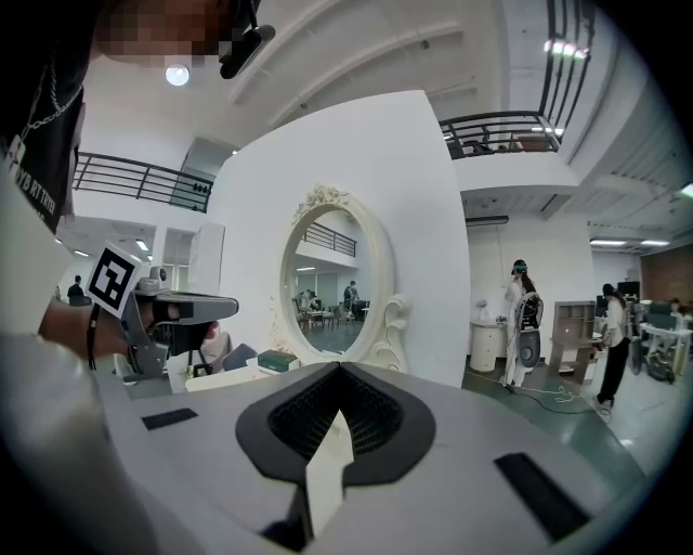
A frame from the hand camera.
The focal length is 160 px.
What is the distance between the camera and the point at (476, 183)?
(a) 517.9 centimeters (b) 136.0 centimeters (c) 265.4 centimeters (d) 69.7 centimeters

b

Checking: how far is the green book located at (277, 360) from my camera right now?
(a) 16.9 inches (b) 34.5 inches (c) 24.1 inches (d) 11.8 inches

c

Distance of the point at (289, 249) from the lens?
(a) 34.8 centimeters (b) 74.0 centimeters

b

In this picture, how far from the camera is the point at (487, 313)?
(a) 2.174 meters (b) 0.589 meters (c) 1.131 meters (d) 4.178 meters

a

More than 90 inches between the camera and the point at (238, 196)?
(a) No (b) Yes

a

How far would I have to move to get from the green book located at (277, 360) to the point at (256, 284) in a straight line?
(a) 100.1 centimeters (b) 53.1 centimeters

b

